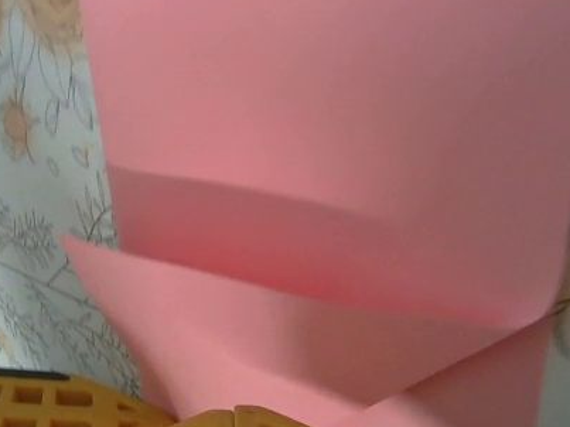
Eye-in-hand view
1. Compare the depth of the paper at (x=344, y=79) and point (x=85, y=71). Which is farther?
point (x=85, y=71)
2. Estimate the distance from the camera to point (x=466, y=291).
around 8.4 centimeters
3. Tell me how far into the scene point (x=270, y=325) sits, measured from the camera.
around 11.0 centimeters
4. Tell me the distance from the camera to point (x=160, y=334).
around 13.7 centimeters
5. Which object has the greater depth, point (x=47, y=352) or point (x=546, y=409)?
point (x=47, y=352)
6. Work out how far point (x=430, y=290) is from the camera's viewpoint.
around 8.7 centimeters
